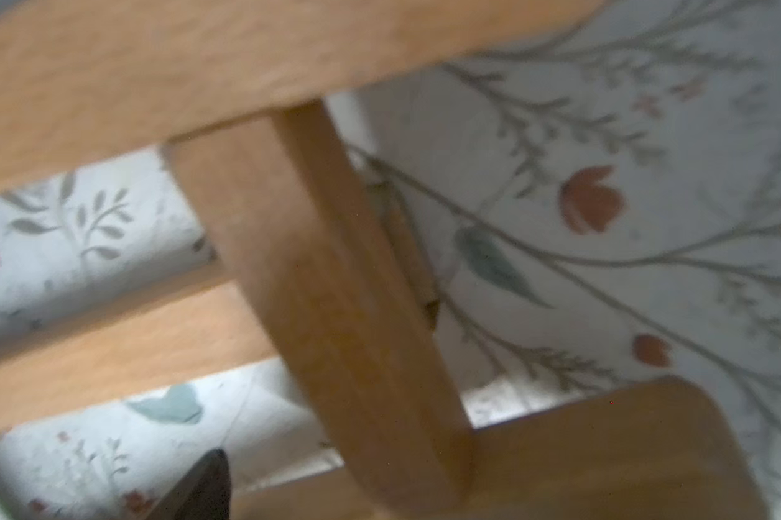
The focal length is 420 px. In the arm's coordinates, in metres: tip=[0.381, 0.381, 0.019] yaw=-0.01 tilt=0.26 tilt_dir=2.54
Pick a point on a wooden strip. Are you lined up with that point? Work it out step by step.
Wooden strip: pixel (610, 481)
Going straight down, the gripper lands at: (402, 444)
Offset right in the image ≈ 0.035 m
Offset up in the image ≈ 0.032 m, ignoring height (the point only appears below the landing spot because of the viewpoint)
Image right, in the arm's axes = (cos(yaw), sin(yaw)) = (cos(-0.01), sin(-0.01)) = (1.000, -0.010)
Image up, in the arm's axes = (-sin(yaw), cos(yaw)) = (0.010, 1.000)
Move = offset right * image right + offset up * image up = 0.035 * (1.000, -0.010) + 0.032 * (0.010, 1.000) = (0.035, 0.032) m
Target = tip + move = (0.381, 0.381) + (0.035, 0.032) = (0.416, 0.413) m
Length of the move = sqrt(0.035^2 + 0.032^2) = 0.047 m
Lined up (within 0.02 m)? 0.047 >= 0.02, so no
